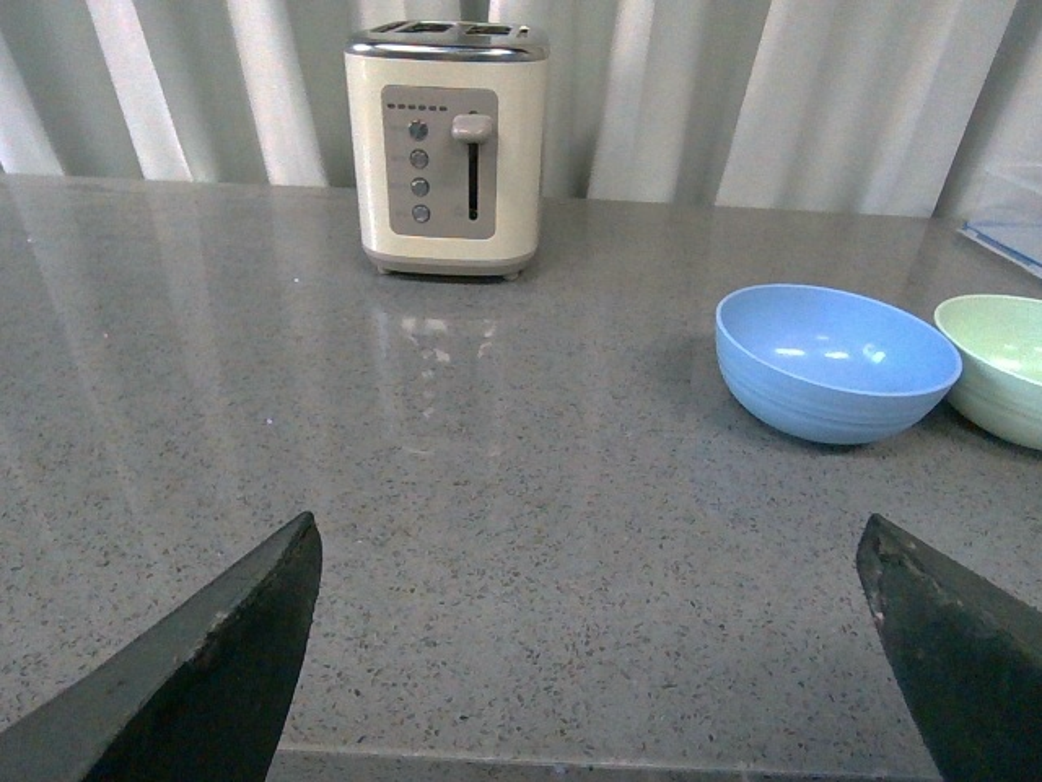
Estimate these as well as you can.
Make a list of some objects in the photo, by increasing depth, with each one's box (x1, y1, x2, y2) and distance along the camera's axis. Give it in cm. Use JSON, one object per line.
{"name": "blue bowl", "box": [716, 283, 962, 445], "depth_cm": 42.5}
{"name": "light green bowl", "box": [935, 295, 1042, 450], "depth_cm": 43.7}
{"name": "cream toaster", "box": [345, 21, 549, 277], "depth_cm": 47.4}
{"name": "white curtain", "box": [0, 0, 1042, 215], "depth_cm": 72.3}

